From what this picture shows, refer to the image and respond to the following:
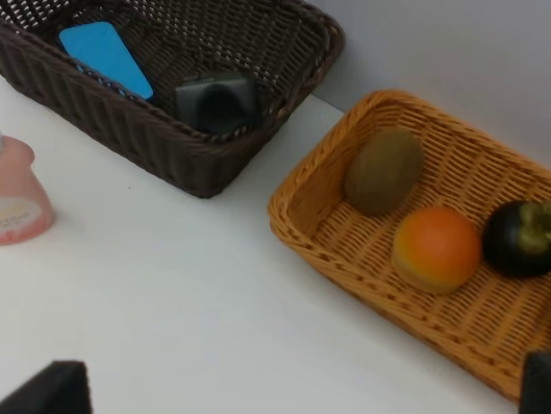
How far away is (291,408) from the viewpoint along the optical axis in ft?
1.453

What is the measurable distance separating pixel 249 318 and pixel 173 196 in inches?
5.10

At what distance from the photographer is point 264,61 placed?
0.600 metres

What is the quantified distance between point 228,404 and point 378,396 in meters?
0.023

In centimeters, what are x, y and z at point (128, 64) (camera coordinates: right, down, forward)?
(-13.2, -12.8, 57.4)

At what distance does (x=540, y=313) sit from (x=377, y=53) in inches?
9.99

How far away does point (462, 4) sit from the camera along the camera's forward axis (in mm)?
477

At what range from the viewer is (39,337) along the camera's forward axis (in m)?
0.448

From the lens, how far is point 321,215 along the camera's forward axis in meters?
0.517

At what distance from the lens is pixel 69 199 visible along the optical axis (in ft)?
1.710

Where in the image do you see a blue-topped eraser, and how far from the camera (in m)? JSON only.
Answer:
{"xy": [106, 58], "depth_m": 0.575}

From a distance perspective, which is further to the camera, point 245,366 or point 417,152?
point 417,152

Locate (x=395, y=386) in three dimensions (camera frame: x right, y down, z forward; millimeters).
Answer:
(89, 133, 463)

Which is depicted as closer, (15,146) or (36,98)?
(15,146)

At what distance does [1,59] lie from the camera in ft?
1.770

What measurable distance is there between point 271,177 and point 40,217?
19.7 centimetres

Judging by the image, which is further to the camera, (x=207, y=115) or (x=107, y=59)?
(x=107, y=59)

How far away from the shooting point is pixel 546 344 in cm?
47.9
